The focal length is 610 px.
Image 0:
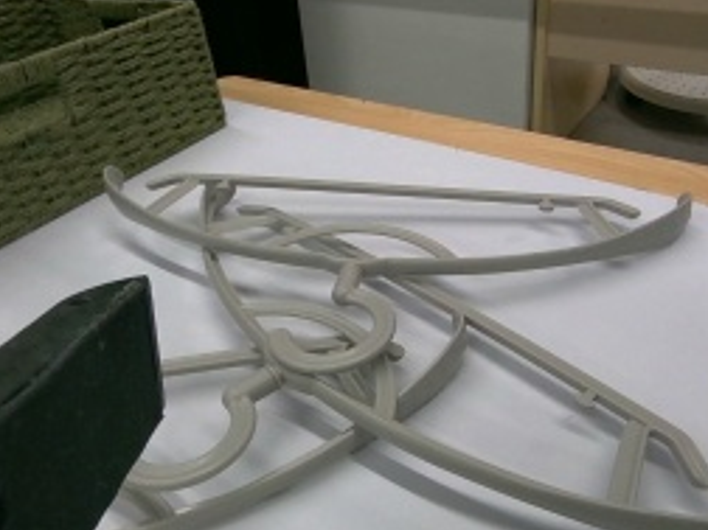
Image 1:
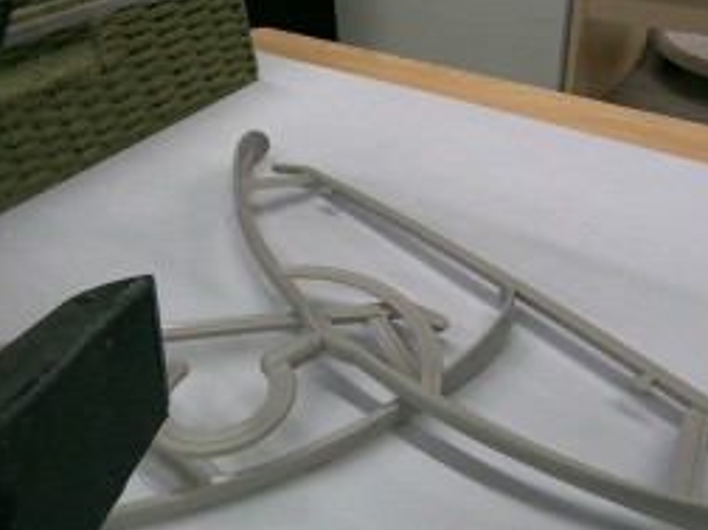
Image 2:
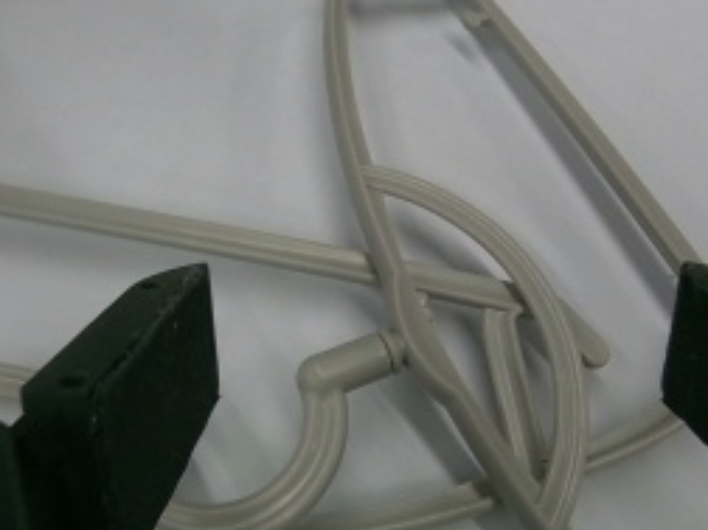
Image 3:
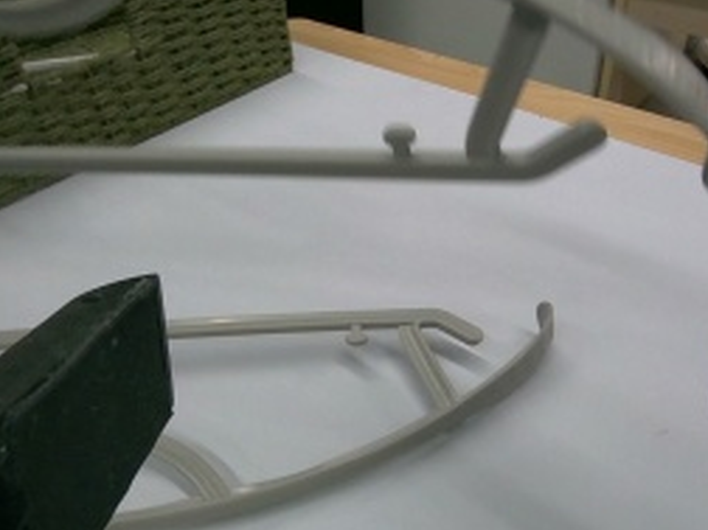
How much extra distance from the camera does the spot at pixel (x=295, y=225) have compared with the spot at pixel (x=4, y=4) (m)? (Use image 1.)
0.159 m

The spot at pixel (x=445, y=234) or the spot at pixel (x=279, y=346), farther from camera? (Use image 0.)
The spot at pixel (x=445, y=234)

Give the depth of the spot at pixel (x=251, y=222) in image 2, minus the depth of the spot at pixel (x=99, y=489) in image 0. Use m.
0.142 m

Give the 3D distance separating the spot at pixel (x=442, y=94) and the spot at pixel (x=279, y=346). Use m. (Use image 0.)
1.469 m

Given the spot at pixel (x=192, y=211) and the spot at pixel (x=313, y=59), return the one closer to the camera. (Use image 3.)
The spot at pixel (x=192, y=211)

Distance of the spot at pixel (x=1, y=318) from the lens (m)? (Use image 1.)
0.360 m

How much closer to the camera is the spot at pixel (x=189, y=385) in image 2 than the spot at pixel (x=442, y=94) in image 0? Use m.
1.563 m

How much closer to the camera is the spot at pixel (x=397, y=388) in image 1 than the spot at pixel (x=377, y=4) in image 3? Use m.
1.470 m

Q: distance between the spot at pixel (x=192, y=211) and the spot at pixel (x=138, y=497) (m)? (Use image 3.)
0.205 m

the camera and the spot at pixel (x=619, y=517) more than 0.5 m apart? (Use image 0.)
No

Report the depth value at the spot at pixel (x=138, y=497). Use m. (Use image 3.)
0.253 m

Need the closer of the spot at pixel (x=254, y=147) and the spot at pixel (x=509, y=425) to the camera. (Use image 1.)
The spot at pixel (x=509, y=425)

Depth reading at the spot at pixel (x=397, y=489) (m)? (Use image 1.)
0.249 m

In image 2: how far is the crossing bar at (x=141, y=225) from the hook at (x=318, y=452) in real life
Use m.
0.094 m

